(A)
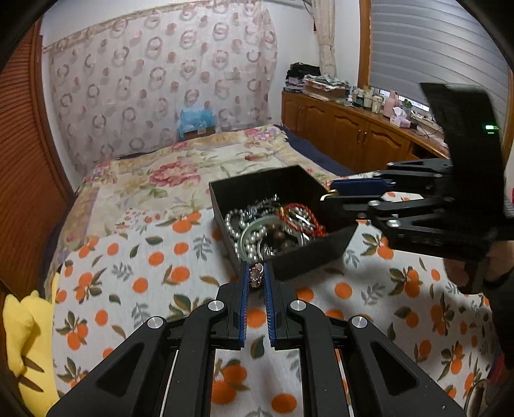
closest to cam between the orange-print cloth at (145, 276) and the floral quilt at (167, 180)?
That's the orange-print cloth.
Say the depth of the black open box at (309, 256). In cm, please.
Approximately 18.4 cm.
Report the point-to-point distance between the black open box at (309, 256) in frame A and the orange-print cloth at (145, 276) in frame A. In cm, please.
Roughly 18.5 cm in a straight line.
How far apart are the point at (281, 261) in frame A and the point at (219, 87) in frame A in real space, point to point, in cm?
Looks like 201.3 cm.
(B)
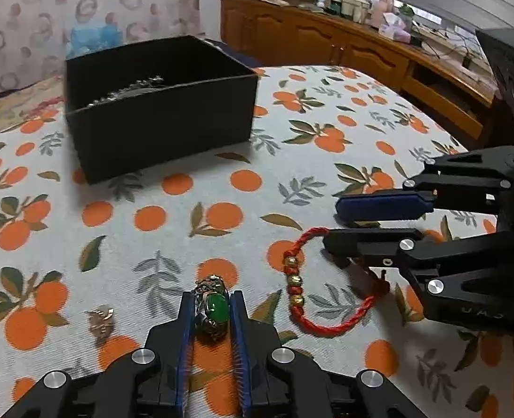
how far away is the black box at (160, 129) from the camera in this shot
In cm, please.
It's 17.3 cm away.
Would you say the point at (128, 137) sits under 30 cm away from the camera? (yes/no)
yes
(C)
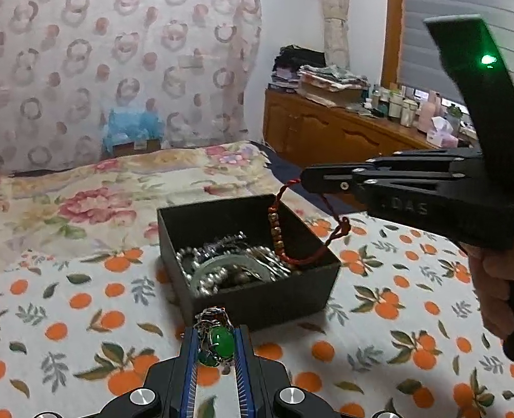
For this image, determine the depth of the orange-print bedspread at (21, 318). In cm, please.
The orange-print bedspread at (21, 318) sits about 21.5 cm away.
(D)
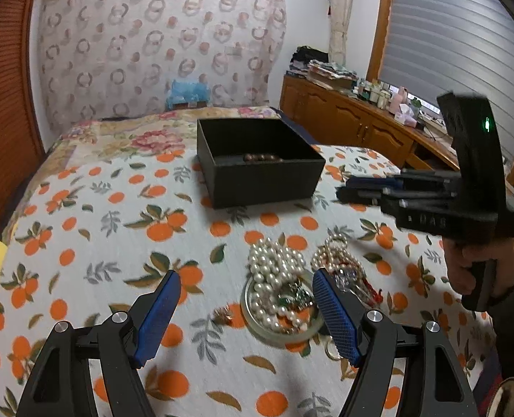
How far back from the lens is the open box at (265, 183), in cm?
The depth is 23.2 cm.
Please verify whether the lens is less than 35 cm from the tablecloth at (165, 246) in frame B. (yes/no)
yes
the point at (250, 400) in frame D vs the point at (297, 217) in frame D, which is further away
The point at (297, 217) in frame D is the farther one.
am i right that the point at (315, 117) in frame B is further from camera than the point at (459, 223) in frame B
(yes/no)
yes
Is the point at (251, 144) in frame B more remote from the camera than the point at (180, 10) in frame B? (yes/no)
no
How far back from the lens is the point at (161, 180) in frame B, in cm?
About 18.3 cm.
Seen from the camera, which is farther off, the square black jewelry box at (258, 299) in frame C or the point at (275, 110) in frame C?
I think the point at (275, 110) in frame C.
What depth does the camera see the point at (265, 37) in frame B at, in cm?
Somewhere near 167.0 cm.
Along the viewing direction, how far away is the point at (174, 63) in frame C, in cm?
188.4 cm.
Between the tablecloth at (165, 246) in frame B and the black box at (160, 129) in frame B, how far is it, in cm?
Close to 7.7 cm.
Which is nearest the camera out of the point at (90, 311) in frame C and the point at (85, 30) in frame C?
Closer: the point at (90, 311) in frame C
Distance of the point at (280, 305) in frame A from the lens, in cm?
Roughly 7.8 cm.
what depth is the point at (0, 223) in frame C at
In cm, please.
It's roughly 80.1 cm from the lens.
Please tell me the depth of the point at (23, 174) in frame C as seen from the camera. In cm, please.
Approximately 111.9 cm.
